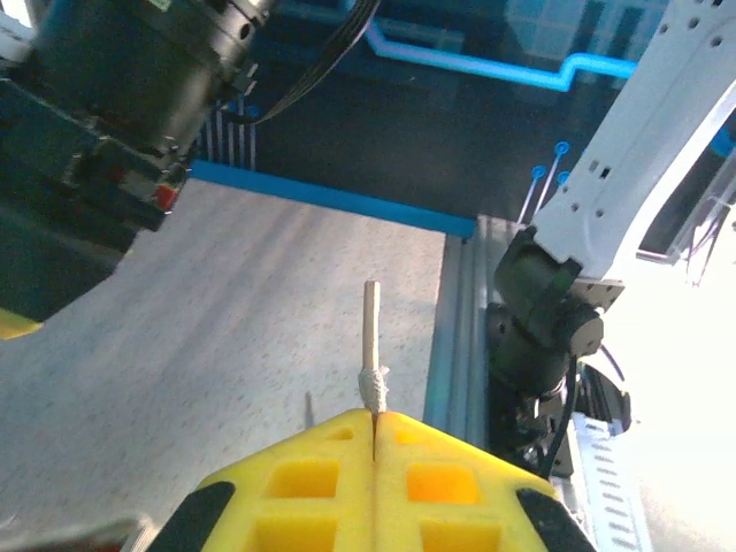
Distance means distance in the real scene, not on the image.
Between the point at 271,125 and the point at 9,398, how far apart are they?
0.487 meters

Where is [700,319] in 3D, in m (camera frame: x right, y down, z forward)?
(0.416, 0.055, 0.553)

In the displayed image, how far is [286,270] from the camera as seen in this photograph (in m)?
0.520

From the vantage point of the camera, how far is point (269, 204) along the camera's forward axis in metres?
0.636

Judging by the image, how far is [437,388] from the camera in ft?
1.358

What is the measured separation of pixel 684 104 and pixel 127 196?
0.297 metres

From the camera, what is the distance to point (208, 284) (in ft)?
1.586

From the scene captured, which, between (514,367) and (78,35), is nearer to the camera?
(78,35)

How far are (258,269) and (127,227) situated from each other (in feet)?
1.217

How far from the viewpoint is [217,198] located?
2.070ft

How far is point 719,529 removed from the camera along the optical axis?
34.1 centimetres

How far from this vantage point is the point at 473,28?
551mm

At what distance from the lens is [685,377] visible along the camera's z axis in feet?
1.537

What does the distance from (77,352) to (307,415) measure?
0.692ft

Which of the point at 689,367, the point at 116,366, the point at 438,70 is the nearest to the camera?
the point at 116,366

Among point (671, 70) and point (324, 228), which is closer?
point (671, 70)

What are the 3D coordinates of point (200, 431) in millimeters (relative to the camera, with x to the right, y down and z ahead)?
(-130, 121, 346)
